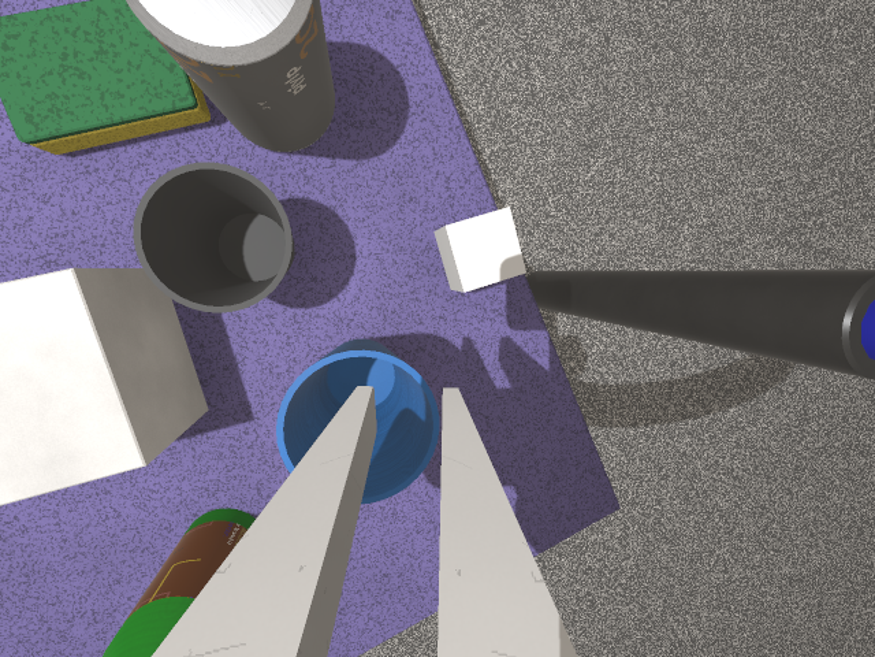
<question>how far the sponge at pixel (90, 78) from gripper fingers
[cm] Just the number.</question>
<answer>24.9</answer>
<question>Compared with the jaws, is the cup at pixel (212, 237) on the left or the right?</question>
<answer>left</answer>
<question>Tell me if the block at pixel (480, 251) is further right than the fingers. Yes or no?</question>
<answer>yes</answer>
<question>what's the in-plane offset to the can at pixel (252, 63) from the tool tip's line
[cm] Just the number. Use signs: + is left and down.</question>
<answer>6.0, -9.4</answer>
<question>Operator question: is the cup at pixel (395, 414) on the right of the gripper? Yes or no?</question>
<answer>no</answer>
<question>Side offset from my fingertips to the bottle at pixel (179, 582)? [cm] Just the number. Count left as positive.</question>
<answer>12.6</answer>
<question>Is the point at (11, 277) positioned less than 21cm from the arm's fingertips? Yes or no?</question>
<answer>no</answer>
